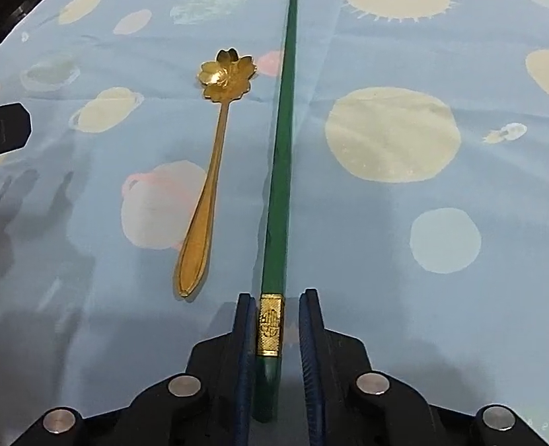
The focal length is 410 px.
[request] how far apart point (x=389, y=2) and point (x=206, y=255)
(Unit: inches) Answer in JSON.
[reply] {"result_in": 6.6}
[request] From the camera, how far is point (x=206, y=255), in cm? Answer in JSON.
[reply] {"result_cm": 14.5}
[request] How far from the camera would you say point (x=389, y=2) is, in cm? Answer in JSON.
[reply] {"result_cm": 19.7}
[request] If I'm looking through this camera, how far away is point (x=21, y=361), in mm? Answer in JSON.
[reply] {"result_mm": 141}
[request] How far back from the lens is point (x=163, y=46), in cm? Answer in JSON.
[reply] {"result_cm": 22.1}
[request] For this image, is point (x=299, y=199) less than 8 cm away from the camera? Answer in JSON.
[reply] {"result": false}
